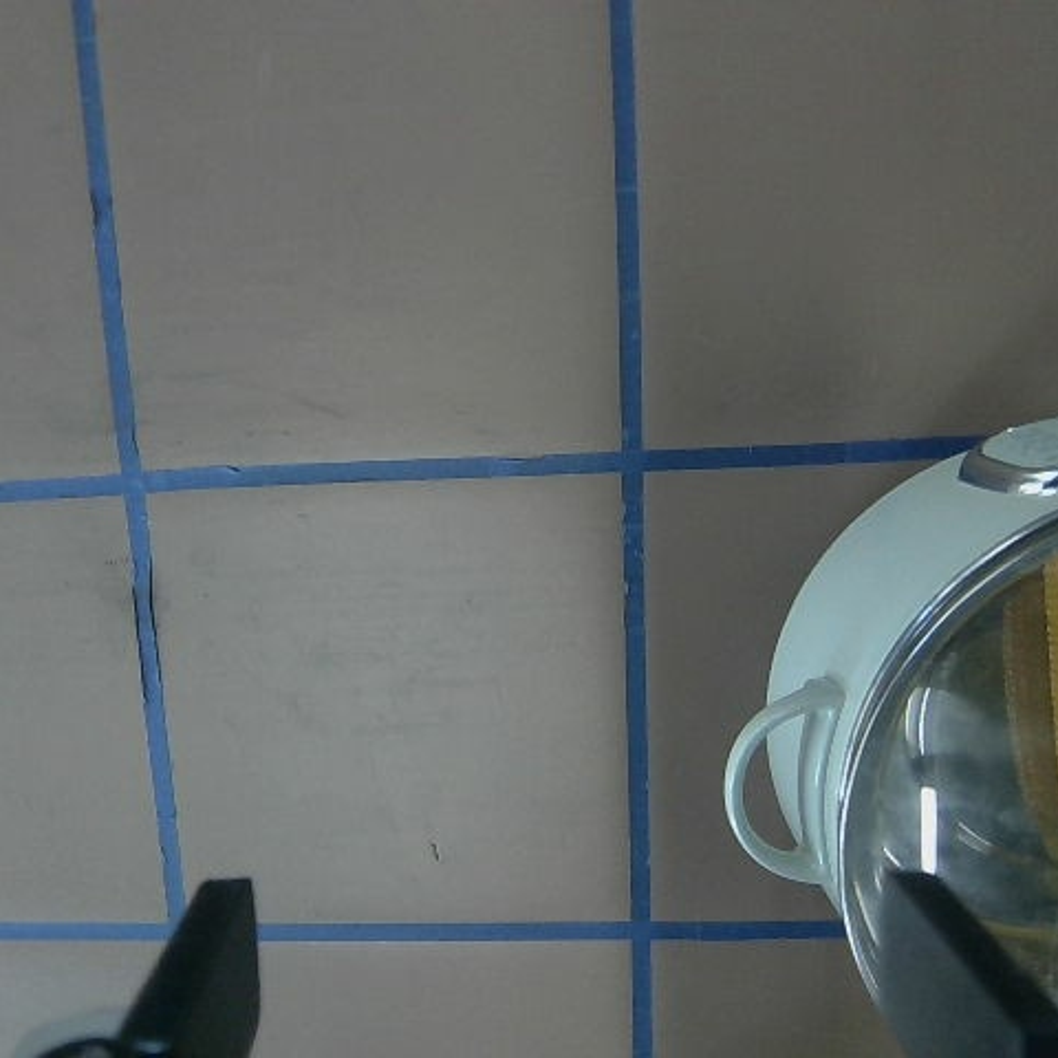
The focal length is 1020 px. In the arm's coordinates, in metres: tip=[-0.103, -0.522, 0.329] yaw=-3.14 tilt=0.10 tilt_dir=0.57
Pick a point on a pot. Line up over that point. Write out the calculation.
Pot: pixel (873, 640)
Spot straight below the gripper: (564, 543)
Error right in the image ≈ 0.112 m
Error up in the image ≈ -0.016 m
Image right, in the arm's axes = (cos(yaw), sin(yaw)) = (cos(-3.14), sin(-3.14)) = (-1.000, -0.002)
Image up, in the arm's axes = (-sin(yaw), cos(yaw)) = (0.002, -1.000)
Move = error right × image right + error up × image up = 0.112 × (-1.000, -0.002) + (-0.016) × (0.002, -1.000) = (-0.112, 0.016) m
New position = tip + move = (-0.103, -0.522) + (-0.112, 0.016) = (-0.215, -0.506) m
Length of the move = √((-0.112)² + 0.016²) = 0.113 m
Lined up before moving (within 0.02 m)? 0.113 ≥ 0.02, so no
